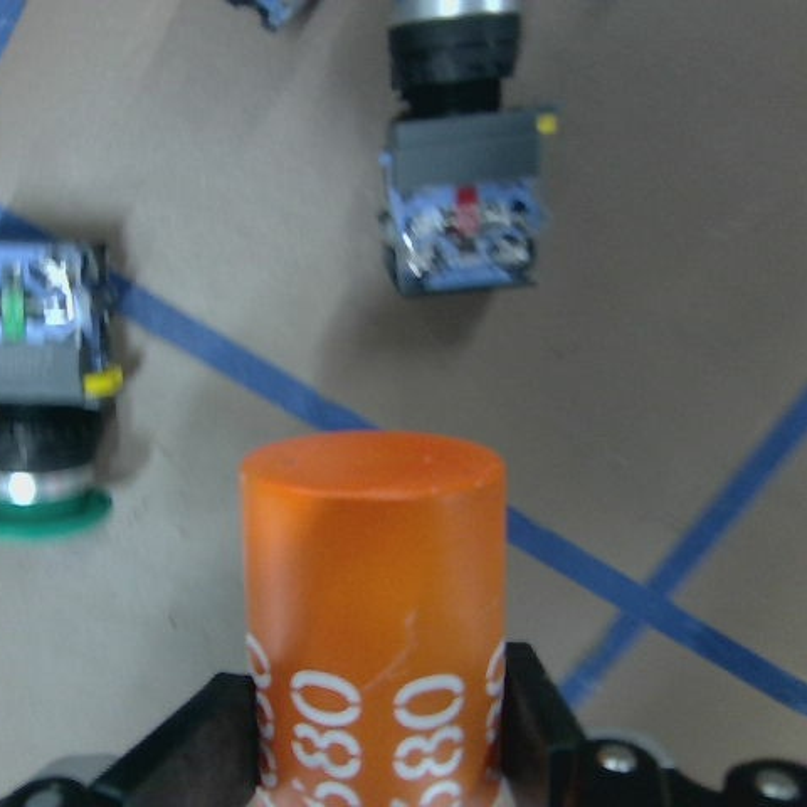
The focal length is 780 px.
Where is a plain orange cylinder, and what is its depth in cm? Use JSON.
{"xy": [377, 528], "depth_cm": 12.1}
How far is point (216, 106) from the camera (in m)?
0.208
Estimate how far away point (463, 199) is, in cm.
18.6
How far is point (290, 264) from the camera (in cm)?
21.9
